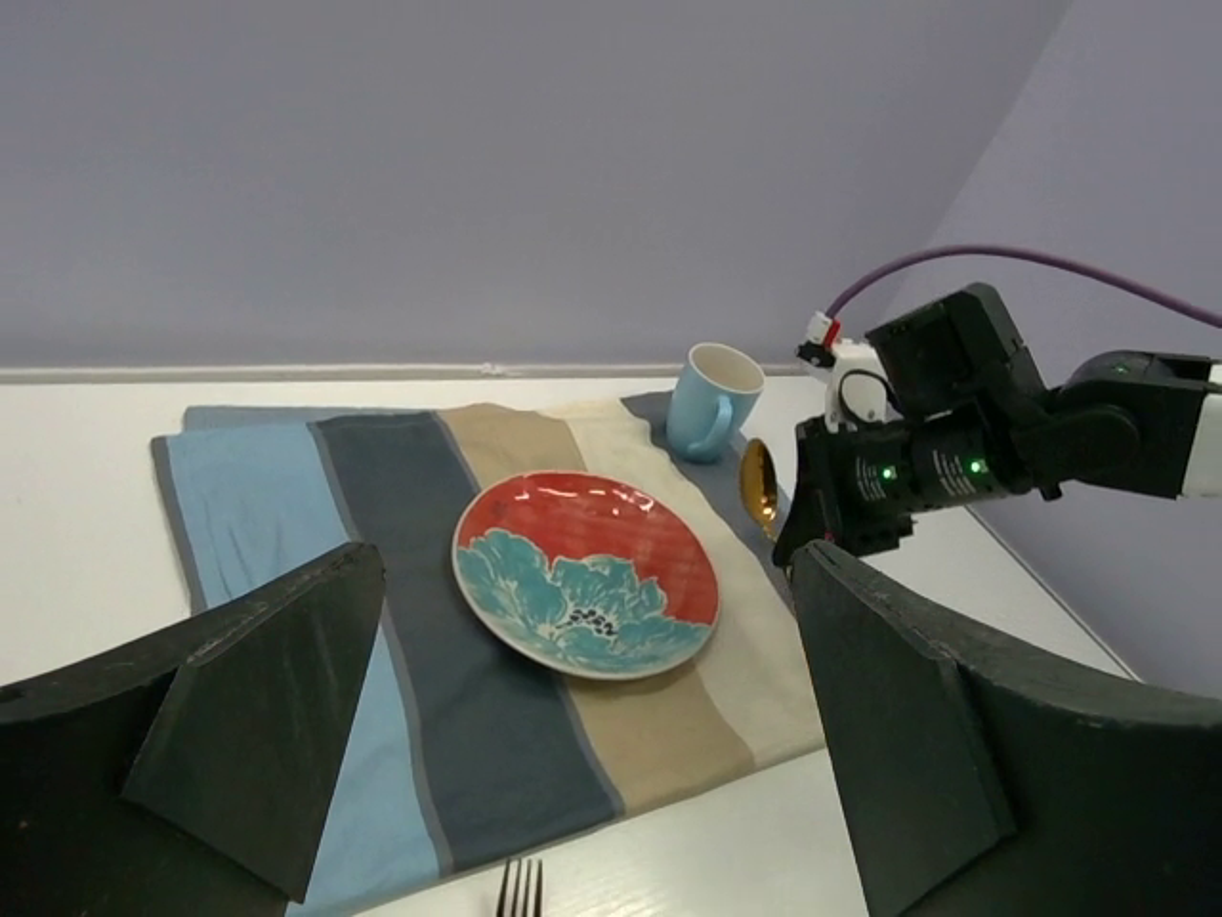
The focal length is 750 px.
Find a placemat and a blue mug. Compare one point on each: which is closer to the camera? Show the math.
Placemat: at (485, 755), depth: about 46.9 cm
Blue mug: at (718, 386), depth: about 70.4 cm
Depths: 46.9 < 70.4
Closer to the camera: placemat
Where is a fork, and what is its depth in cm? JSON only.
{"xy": [524, 877], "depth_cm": 42.4}
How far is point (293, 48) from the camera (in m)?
0.537
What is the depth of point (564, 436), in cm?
72.0
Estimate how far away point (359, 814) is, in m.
0.417
